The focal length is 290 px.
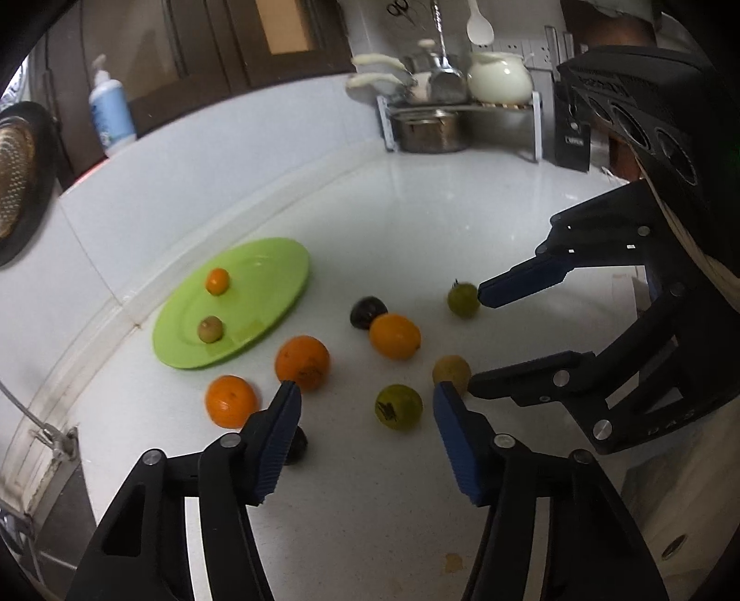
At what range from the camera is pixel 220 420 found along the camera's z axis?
0.542 feet

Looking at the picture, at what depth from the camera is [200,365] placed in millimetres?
219

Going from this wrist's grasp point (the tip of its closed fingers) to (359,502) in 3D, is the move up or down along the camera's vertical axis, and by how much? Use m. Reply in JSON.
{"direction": "down", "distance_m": 0.073}

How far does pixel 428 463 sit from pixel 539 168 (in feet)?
1.976

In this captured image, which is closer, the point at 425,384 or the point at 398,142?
the point at 425,384

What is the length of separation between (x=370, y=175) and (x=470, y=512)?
584 millimetres

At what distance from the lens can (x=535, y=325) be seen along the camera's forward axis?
197 mm

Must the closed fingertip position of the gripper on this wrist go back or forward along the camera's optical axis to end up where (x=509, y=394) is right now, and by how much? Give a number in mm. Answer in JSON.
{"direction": "back", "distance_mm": 26}

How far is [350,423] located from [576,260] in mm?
165

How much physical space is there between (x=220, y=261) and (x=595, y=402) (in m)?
0.421

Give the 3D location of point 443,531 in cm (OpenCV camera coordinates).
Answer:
(4.1, 11.6, 11.4)

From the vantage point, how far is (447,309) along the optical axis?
0.229m

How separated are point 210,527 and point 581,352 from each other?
236mm

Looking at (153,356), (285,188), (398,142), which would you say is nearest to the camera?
(153,356)

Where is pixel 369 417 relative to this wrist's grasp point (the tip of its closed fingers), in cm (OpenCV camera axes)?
(0.2, 3.3, 4.6)

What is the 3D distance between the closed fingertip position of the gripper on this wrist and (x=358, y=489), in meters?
0.068

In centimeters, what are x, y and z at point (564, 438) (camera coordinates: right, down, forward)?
(12.1, 7.7, 13.0)

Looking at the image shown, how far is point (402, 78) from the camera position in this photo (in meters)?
0.508

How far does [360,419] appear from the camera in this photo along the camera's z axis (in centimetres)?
17.6

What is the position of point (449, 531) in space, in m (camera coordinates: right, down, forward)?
(0.044, 0.116, 0.113)

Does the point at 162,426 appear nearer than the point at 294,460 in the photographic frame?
No

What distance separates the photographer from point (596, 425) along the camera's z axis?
0.063 metres

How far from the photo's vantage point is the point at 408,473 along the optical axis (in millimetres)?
144

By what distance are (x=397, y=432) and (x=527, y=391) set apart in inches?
3.64

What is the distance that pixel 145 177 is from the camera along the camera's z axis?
28.3 cm

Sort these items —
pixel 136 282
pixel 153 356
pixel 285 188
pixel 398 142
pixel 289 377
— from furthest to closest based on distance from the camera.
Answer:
pixel 398 142 > pixel 285 188 > pixel 136 282 > pixel 153 356 > pixel 289 377

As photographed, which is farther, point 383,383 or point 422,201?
point 422,201
